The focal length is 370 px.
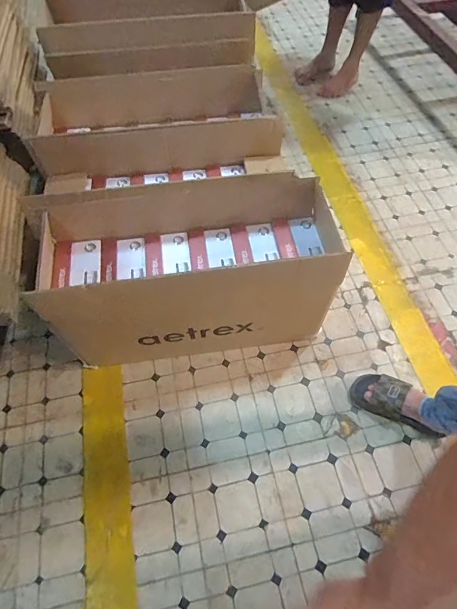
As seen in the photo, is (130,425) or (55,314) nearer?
(55,314)

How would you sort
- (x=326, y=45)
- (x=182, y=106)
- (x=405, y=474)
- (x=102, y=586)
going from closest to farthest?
1. (x=102, y=586)
2. (x=405, y=474)
3. (x=182, y=106)
4. (x=326, y=45)

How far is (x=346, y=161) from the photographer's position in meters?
1.47

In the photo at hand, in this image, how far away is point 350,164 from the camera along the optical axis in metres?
1.46

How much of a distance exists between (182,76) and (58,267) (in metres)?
0.67

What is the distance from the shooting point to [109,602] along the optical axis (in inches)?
30.40

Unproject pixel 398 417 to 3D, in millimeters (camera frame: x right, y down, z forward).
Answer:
(439, 291, 947)

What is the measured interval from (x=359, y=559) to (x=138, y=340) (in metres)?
0.71

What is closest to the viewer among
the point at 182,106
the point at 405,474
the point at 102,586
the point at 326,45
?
the point at 102,586

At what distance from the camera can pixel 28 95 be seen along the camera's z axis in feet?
4.11

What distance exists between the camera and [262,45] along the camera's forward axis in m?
1.96

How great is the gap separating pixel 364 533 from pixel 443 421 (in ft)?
1.02

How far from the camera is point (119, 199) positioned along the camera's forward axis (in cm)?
82.1

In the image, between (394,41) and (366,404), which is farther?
(394,41)

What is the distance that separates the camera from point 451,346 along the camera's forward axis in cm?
105.3

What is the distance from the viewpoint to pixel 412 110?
5.437 feet

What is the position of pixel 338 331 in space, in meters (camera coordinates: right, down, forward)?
(0.324, 0.080, 1.088)

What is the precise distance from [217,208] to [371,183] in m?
0.82

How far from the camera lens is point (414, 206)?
4.380 ft

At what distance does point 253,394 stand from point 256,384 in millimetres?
27

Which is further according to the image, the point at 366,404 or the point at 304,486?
the point at 366,404

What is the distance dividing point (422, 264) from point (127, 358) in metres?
0.98

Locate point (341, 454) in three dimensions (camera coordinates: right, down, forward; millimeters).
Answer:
(284, 376, 922)
